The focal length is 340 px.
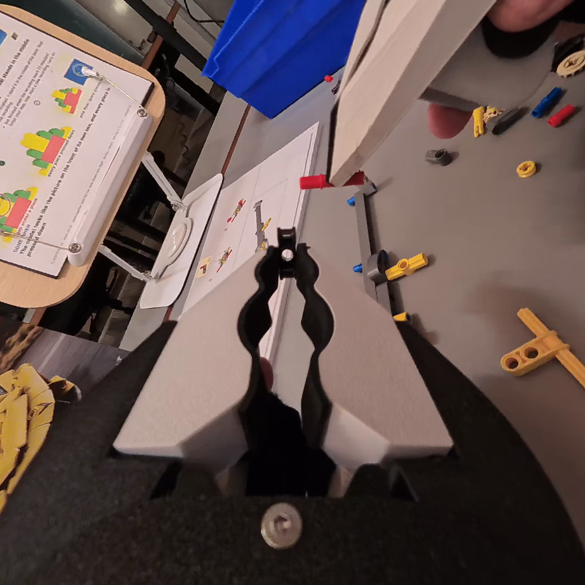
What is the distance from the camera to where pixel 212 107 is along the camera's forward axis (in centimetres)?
231.1

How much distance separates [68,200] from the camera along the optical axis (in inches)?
15.18

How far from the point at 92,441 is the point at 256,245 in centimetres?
29.4

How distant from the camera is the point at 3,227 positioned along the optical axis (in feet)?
1.191

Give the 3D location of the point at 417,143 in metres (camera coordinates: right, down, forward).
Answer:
(0.088, -0.106, 0.238)

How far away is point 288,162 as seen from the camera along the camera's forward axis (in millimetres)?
367

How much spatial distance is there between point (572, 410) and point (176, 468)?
0.139 meters

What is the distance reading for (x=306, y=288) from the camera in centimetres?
11.7

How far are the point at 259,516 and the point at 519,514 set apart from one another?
0.138 feet

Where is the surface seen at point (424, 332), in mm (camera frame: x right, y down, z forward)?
(70, 21, 179)

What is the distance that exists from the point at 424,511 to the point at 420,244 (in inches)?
6.79

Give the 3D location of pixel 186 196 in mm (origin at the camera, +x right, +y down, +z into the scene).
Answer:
(-197, -179, 623)

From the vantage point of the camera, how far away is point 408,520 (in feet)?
0.167

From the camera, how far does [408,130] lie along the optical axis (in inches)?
9.81

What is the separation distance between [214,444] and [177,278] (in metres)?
0.447

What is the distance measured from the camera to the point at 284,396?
236 millimetres

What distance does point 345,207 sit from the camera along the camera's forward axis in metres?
0.269

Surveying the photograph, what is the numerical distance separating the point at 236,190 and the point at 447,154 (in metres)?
0.302
